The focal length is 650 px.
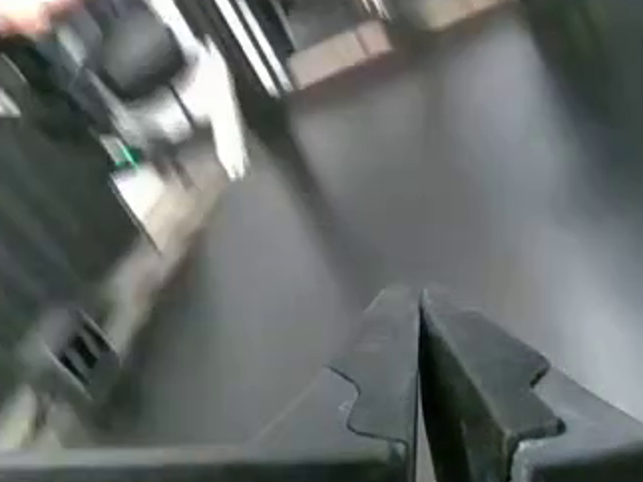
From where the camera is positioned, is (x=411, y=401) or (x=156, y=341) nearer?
(x=411, y=401)

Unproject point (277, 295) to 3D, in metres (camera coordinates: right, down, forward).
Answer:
(-0.024, 0.030, 0.372)

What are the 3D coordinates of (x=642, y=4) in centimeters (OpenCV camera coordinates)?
(22.1, -16.2, 41.9)

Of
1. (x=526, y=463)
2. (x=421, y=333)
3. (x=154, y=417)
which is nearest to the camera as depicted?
(x=526, y=463)

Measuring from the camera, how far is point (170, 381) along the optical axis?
362 millimetres

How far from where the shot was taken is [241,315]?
37.5 cm

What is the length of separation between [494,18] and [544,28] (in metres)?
0.071

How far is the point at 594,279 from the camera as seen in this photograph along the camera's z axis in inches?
10.48

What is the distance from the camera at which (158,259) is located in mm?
485

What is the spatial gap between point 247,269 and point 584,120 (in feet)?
0.721

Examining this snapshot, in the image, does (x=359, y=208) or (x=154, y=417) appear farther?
(x=359, y=208)

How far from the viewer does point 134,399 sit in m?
0.366

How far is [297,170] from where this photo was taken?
48.4cm

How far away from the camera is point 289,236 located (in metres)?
0.416

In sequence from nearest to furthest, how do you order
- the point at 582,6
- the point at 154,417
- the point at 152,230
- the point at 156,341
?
1. the point at 154,417
2. the point at 156,341
3. the point at 582,6
4. the point at 152,230

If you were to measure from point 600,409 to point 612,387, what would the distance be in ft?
0.600

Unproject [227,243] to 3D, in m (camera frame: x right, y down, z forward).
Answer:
(-0.063, 0.001, 0.451)

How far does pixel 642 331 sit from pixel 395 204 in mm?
175

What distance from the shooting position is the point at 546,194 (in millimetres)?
321

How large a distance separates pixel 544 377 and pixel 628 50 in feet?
1.249

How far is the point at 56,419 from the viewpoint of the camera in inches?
15.32

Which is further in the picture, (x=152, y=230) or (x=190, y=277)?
(x=152, y=230)

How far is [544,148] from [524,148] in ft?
0.042
